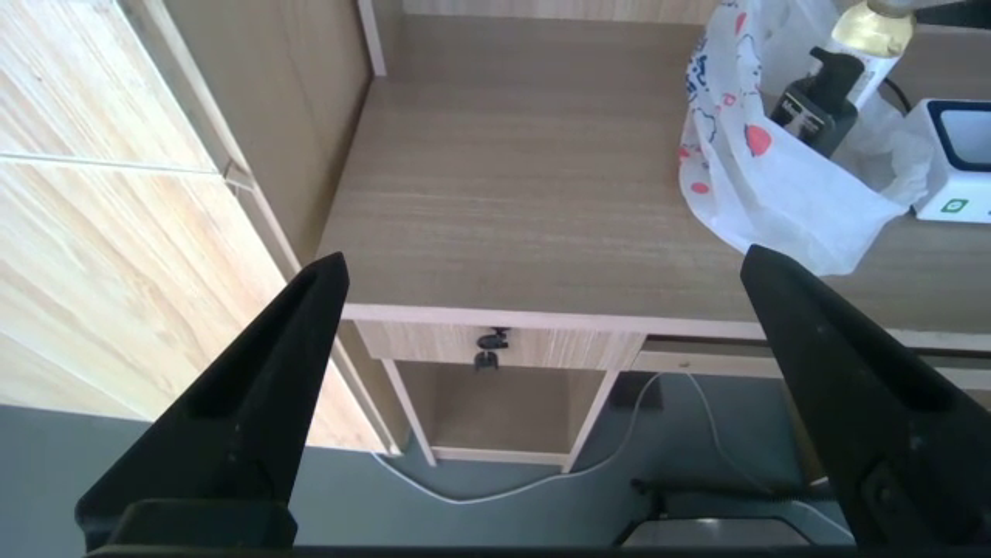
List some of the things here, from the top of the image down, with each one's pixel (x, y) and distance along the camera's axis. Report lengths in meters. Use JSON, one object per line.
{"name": "clear bottle", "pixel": [878, 33], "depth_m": 0.443}
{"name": "black pump bottle", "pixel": [816, 109], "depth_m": 0.448}
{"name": "wooden cabinet", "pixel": [166, 168], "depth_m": 0.373}
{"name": "white electronic device", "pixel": [959, 177], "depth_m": 0.467}
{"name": "white plastic bag", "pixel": [748, 180], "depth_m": 0.450}

